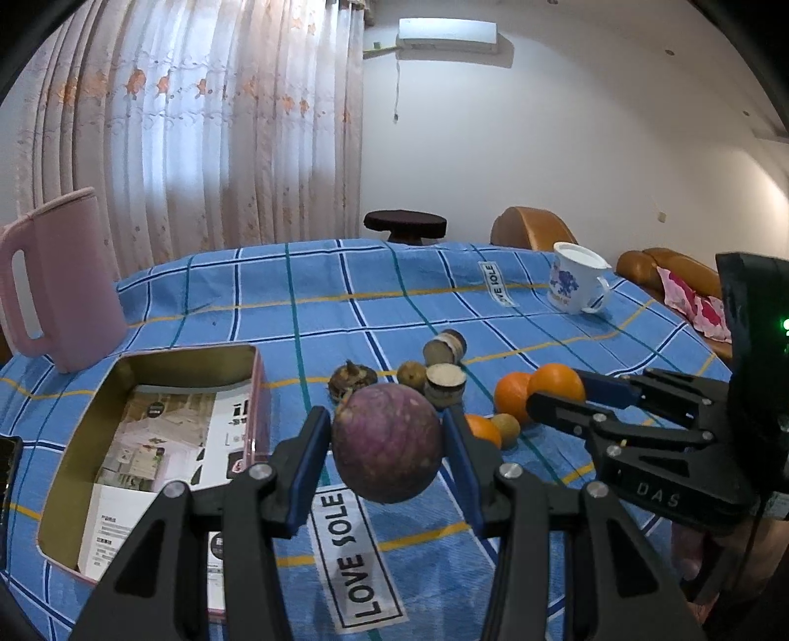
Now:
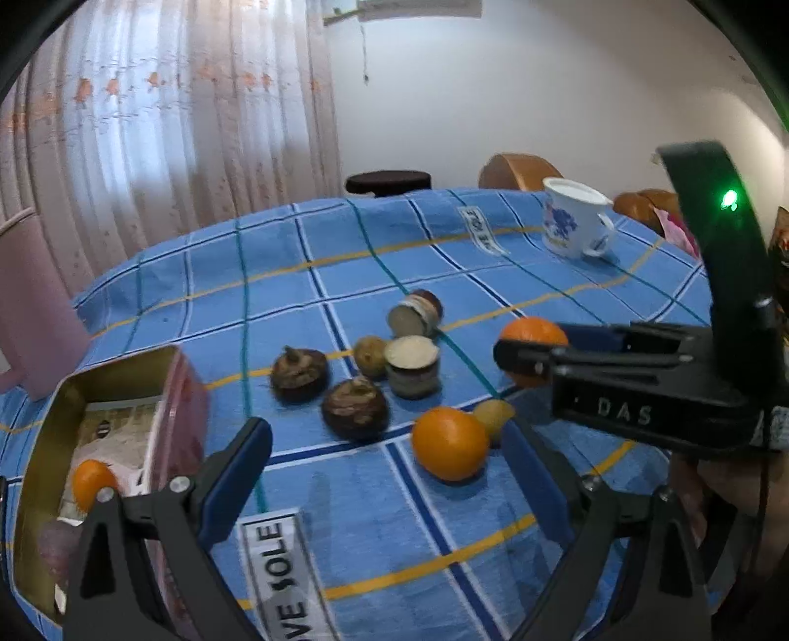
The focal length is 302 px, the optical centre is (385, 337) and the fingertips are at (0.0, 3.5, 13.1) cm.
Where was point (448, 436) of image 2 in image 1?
[477, 432]
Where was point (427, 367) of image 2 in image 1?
[458, 386]
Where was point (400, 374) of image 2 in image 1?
[437, 390]
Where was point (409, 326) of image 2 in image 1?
[440, 356]
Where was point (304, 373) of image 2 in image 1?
[361, 383]
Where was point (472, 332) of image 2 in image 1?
[486, 367]
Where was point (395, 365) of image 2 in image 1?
[435, 383]
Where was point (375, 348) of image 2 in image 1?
[417, 370]
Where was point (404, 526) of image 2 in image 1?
[440, 498]
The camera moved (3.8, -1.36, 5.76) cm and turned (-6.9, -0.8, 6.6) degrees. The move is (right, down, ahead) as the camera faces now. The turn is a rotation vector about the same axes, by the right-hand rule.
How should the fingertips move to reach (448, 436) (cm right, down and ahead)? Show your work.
In image 1: (477, 432)
Lens distortion: small
Corrected for the turn = (477, 432) rotated by (6.9, 0.8, -6.6) degrees = (487, 383)
Shift in y = 383 - 436 = -53 px
Pixels from centre = 383 - 337 = 46 px
Depth = (focal length · move down - pixels from centre · move ahead) / shift = (302 · (-1.36) - 46 · 5.76) / (-53) = (-410.72 - 264.96) / (-53) = -675.68 / (-53) = 12.7 cm
Right of the camera ≈ 2.8 cm
Down from the camera ≈ 4.4 cm
From the fingertips = (right, down, depth) - fingertips = (2.8, 4.4, 12.7) - (0.0, 3.5, 13.1) = (2.8, 0.9, -0.4) cm
Between the fingers? maybe
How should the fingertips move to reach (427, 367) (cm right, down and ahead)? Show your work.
In image 1: (458, 386)
Lens distortion: small
Corrected for the turn = (458, 386) rotated by (6.9, 0.8, -6.6) degrees = (465, 341)
Shift in x = 465 - 427 = 38 px
Pixels from centre = 465 - 385 = 80 px
Depth = (focal length · move right - pixels from centre · move ahead) / shift = (302 · 3.8 - 80 · 5.76) / 38 = (1147.6 - 460.8) / 38 = 686.8 / 38 = 18.1 cm
Right of the camera = (x - centre x) · depth / focal length = (427 - 385) · 18.1 / 302 = 2.5 cm
Down from the camera = (y - centre y) · depth / focal length = (367 - 337) · 18.1 / 302 = 1.8 cm
From the fingertips = (right, down, depth) - fingertips = (2.5, 1.8, 18.1) - (0.0, 3.5, 13.1) = (2.5, -1.7, 5.0) cm
Between the fingers? no
